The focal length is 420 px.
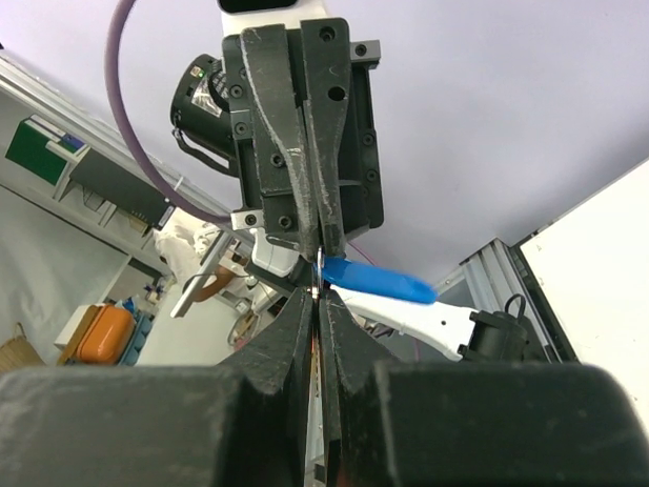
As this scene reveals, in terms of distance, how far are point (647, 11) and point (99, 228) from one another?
121.02 inches

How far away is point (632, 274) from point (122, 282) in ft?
9.877

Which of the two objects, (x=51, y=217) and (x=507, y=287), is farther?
(x=51, y=217)

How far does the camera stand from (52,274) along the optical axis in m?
2.603

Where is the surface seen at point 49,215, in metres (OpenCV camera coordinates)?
(-1.898, -0.197, 2.835)

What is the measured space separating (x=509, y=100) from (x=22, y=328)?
267.6 centimetres

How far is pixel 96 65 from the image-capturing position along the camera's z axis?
628mm

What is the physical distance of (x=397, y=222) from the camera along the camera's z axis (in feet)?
2.568

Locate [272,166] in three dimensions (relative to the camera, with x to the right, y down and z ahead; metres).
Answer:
(-0.025, -0.037, 0.199)

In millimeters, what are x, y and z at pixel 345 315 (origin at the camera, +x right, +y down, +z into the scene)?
(6, 20, 114)

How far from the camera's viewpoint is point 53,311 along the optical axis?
247.2 cm

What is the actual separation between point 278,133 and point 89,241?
3210 millimetres

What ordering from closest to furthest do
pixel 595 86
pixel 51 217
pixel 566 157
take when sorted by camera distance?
pixel 595 86 → pixel 566 157 → pixel 51 217

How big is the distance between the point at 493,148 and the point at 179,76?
20.22 inches

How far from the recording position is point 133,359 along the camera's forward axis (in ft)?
7.785

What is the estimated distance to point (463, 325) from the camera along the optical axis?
1.741ft

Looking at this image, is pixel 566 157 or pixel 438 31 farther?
pixel 566 157

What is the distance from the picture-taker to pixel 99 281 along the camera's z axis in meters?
2.796

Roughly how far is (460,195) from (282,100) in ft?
2.035

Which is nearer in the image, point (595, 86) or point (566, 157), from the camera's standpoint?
point (595, 86)

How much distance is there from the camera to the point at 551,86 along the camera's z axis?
615 mm

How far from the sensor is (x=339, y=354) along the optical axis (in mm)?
85

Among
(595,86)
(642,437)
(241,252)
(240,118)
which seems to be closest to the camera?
(642,437)
